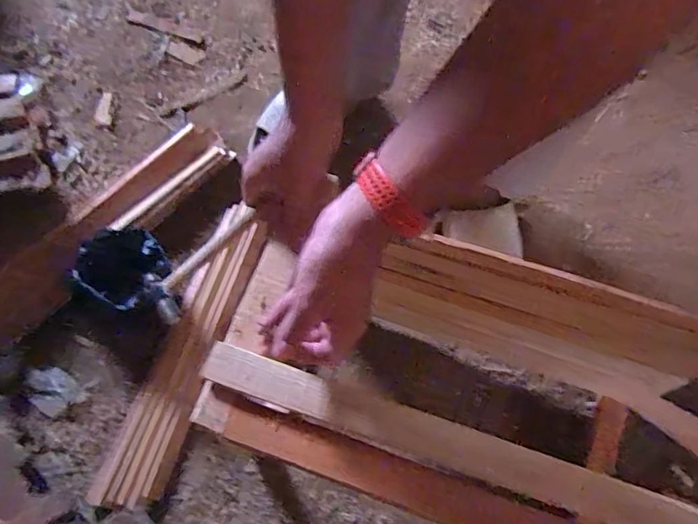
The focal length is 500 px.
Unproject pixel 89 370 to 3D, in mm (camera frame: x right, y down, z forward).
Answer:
(-421, 176, 790)

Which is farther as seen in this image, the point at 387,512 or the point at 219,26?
the point at 219,26

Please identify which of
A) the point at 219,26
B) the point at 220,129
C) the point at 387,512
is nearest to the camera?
the point at 387,512

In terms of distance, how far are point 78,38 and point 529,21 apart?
1.042 meters

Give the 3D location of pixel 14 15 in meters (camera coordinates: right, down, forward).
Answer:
(-0.719, -0.526, 1.072)

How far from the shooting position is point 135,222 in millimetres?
845

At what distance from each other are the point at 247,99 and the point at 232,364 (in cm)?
68.0

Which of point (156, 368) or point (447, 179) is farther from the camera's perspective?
point (156, 368)

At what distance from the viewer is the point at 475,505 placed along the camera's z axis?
2.432ft

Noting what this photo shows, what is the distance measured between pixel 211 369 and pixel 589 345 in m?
0.648

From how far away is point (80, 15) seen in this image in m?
1.076

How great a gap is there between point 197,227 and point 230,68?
35.5cm

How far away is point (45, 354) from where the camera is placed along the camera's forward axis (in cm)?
76.7

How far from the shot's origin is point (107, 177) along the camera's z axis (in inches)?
36.39

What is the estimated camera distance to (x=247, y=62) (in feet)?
3.379

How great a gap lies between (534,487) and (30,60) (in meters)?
1.224

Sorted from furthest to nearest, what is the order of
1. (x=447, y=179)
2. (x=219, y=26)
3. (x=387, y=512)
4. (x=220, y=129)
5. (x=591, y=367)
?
(x=219, y=26), (x=220, y=129), (x=591, y=367), (x=387, y=512), (x=447, y=179)

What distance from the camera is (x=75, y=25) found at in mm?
1073

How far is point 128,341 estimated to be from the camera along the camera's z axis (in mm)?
823

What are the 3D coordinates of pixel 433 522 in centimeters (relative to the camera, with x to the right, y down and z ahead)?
(12.3, 38.0, 72.3)

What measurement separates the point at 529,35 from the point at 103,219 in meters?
0.734

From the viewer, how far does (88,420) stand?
754mm

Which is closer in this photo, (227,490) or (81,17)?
(227,490)
